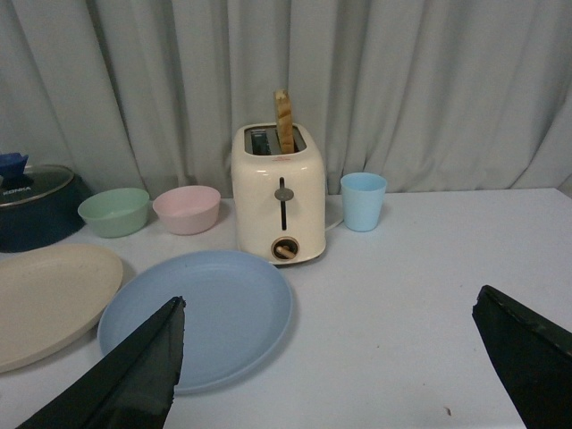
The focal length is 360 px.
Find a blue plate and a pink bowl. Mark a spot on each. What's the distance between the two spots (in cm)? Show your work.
Blue plate: at (237, 295), depth ~ 47.9 cm
Pink bowl: at (185, 219), depth ~ 59.8 cm
Offset across the image ~ 14.5 cm
Depth offset = 59.8 - 47.9 = 11.9 cm
Total distance = sqrt(offset across the image**2 + depth offset**2) = sqrt(14.5**2 + 11.9**2) = 18.8 cm
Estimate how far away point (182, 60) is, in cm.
56.5
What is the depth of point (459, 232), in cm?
61.2
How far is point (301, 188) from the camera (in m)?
0.470
